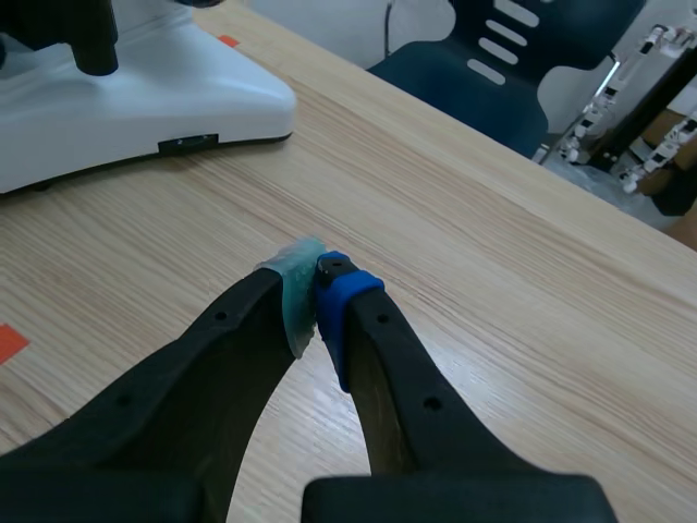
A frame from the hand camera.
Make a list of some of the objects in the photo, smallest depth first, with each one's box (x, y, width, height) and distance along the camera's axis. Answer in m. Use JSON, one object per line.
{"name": "red tape piece", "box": [0, 324, 29, 41], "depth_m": 0.224}
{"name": "white microscope base", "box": [0, 14, 296, 180], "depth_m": 0.289}
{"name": "dark blue plastic chair", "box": [369, 0, 276, 157], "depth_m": 1.108}
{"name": "cardboard box", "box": [637, 169, 36, 27], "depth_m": 1.609}

